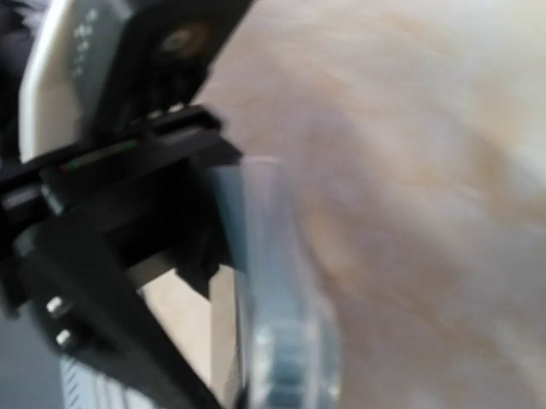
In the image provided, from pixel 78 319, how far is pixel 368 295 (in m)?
0.111

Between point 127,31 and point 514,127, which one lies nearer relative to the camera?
point 127,31

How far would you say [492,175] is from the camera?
15.6 cm

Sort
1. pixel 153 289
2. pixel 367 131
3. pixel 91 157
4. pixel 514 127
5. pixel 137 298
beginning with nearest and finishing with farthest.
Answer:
1. pixel 137 298
2. pixel 91 157
3. pixel 514 127
4. pixel 367 131
5. pixel 153 289

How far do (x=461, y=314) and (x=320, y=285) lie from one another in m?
0.067

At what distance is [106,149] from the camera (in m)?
0.138

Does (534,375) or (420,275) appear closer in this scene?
(534,375)

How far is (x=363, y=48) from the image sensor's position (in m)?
0.235

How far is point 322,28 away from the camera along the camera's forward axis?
0.269 meters

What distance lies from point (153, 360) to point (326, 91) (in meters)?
0.182

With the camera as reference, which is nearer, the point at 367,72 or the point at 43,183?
the point at 43,183

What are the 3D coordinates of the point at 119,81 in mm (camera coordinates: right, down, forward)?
(-35, -29, 98)

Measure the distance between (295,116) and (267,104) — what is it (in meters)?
0.032

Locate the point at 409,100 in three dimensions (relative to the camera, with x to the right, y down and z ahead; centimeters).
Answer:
(6.7, -4.9, 19.8)

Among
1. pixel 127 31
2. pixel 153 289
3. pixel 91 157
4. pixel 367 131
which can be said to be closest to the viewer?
pixel 127 31

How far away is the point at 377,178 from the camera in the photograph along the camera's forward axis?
0.195 meters

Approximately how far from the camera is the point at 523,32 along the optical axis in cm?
16.7

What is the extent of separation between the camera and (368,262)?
0.181 metres

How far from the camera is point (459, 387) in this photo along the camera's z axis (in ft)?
0.445

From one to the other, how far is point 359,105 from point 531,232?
112 mm

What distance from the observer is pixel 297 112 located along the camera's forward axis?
0.830 feet

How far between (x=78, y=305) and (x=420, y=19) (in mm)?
209

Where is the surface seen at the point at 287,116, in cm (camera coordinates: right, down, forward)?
(1.1, -5.3, 25.9)
